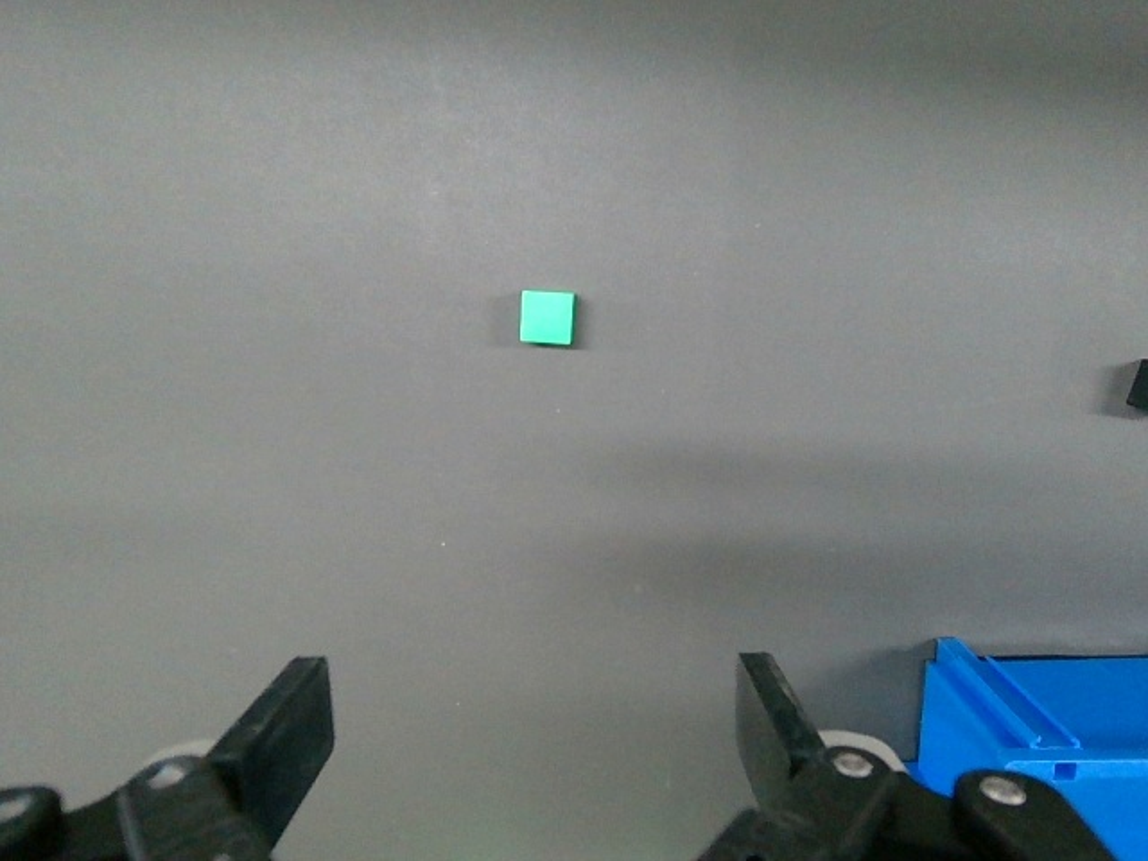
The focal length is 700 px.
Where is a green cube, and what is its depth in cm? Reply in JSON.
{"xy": [547, 309], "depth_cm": 48.3}
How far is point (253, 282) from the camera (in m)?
0.515
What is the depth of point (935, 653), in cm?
56.3
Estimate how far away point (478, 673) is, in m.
0.581
